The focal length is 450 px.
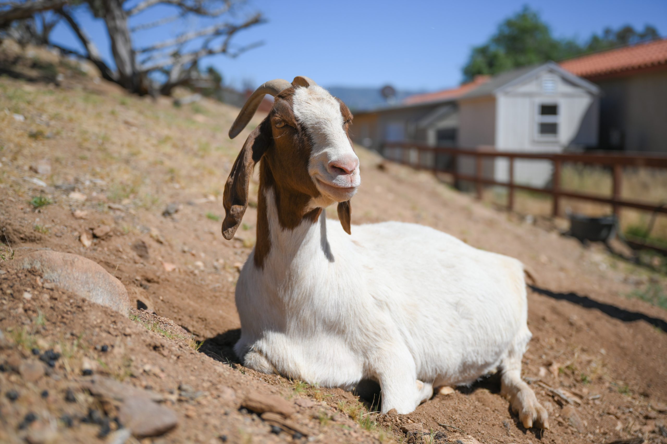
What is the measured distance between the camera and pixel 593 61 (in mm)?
21922

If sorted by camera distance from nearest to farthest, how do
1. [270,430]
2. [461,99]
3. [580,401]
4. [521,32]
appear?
[270,430]
[580,401]
[461,99]
[521,32]

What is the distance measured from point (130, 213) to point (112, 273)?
4.17ft

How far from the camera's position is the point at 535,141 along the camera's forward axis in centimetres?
1867

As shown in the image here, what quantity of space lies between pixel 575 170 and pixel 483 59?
35.1 m

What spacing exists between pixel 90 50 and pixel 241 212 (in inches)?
471

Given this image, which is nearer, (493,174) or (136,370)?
(136,370)

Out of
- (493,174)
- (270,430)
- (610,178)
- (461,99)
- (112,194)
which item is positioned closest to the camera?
(270,430)

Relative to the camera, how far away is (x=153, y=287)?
382 centimetres

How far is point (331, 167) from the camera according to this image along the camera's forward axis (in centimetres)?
252

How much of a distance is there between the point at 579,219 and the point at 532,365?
242 inches

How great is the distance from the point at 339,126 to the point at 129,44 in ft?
37.5

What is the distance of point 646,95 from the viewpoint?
17.5m

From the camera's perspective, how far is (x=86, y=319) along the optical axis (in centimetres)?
221

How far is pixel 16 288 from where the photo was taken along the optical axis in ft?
7.56

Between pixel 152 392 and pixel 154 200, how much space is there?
12.1 ft

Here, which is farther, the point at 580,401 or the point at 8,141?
the point at 8,141

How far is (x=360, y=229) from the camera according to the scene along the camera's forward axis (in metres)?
4.09

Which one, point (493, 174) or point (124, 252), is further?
point (493, 174)

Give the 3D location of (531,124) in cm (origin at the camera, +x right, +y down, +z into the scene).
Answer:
(819, -403, 1859)

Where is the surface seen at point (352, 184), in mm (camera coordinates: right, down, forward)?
(105, -210, 2510)

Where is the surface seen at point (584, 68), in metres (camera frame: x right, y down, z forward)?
(11.96, -7.32, 21.41)

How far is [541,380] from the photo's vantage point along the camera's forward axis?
157 inches
